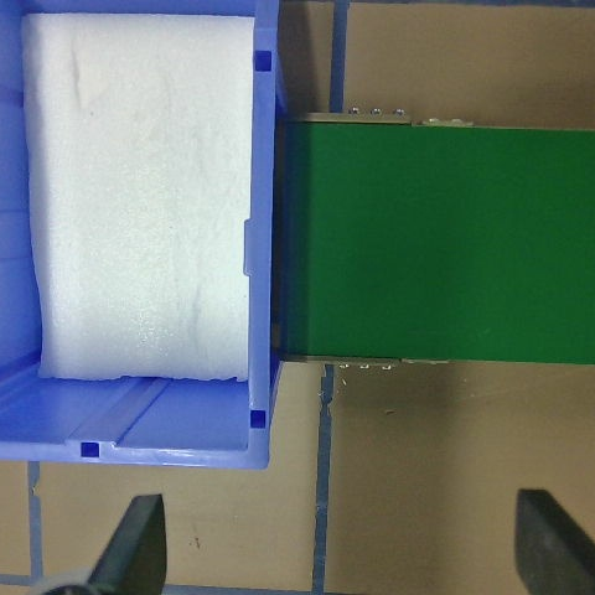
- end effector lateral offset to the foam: left 0.116m
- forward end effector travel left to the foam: 0.253m
